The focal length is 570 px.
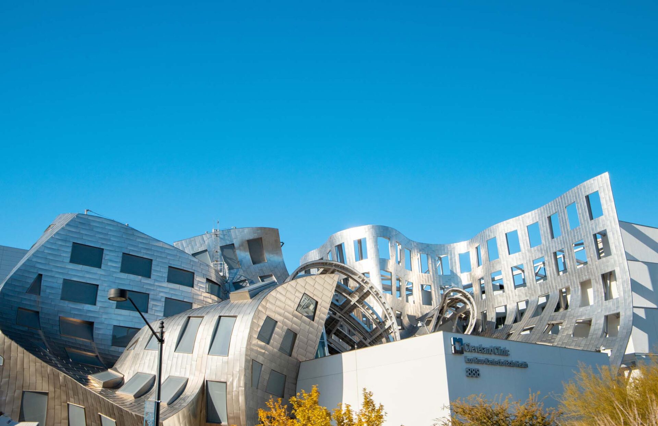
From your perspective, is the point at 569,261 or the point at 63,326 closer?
the point at 63,326

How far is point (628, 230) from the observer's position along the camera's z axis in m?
48.6

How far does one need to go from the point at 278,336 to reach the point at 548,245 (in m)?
35.5

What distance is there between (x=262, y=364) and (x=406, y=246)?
4264 cm

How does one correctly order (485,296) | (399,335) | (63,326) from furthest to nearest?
1. (485,296)
2. (399,335)
3. (63,326)

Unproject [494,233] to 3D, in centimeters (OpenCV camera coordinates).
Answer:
(1908, 234, 6562)

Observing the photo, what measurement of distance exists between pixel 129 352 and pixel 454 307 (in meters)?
38.6

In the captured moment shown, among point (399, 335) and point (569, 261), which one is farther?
point (569, 261)

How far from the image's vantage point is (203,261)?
169 ft

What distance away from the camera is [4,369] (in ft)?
87.1

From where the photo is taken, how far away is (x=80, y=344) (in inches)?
1394

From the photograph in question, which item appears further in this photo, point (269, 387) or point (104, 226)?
point (104, 226)

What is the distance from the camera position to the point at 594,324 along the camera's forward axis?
46.9 m

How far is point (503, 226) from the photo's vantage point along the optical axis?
2510 inches

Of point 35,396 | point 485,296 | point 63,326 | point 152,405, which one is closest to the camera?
point 152,405

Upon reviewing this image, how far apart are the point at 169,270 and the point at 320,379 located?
16.6 metres

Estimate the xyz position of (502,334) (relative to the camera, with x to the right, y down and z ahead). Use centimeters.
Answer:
(1745, 1221, 5694)

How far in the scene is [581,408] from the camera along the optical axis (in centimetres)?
2573

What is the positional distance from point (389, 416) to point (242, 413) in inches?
281

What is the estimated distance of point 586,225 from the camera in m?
50.8

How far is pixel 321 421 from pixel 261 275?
3573 centimetres

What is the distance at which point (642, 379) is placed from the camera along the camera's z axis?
24.6 metres

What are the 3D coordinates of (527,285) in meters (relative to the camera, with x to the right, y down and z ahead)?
(20.50, 7.48, 58.69)
